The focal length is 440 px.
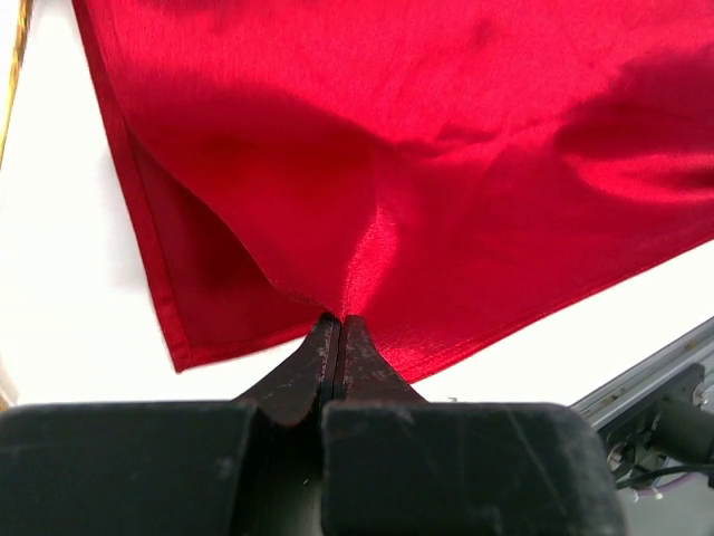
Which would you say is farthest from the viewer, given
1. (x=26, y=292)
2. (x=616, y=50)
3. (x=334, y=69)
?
(x=616, y=50)

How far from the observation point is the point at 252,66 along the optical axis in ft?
0.61

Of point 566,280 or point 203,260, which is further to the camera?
point 566,280

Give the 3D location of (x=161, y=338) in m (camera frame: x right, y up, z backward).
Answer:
(-0.096, -0.031, -0.209)

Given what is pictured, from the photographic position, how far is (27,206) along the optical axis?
17.2 cm

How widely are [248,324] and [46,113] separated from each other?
0.407 feet

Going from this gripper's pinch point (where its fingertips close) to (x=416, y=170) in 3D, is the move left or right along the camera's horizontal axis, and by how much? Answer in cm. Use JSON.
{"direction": "right", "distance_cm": 3.8}

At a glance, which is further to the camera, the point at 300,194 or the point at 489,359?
the point at 489,359

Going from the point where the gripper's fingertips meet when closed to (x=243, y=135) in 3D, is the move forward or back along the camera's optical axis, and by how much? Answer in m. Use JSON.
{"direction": "forward", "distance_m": 0.045}

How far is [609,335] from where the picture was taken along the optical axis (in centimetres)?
41.5

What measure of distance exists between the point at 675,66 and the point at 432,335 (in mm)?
272

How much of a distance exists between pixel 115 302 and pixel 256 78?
0.384ft

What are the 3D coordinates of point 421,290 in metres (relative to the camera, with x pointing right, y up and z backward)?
(0.037, -0.010, -0.269)

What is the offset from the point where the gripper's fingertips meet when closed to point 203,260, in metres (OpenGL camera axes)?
(-0.069, 0.023, -0.058)

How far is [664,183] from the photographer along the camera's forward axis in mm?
346

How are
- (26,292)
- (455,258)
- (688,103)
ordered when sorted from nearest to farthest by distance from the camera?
(26,292)
(455,258)
(688,103)

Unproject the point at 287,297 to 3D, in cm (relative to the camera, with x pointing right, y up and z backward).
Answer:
(-3.9, -1.2, -23.2)

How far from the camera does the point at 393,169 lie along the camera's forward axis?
24.1 cm

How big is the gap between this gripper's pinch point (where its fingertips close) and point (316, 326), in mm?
22

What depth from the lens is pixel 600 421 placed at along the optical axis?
0.44 metres

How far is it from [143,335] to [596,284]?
0.35m

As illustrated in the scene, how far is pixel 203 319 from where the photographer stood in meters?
0.22

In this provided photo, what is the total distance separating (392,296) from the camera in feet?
0.86

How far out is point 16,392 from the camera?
0.600 ft

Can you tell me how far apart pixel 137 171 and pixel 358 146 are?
105 millimetres

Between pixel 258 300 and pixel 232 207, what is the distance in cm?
5.1

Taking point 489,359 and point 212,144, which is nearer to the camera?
point 212,144
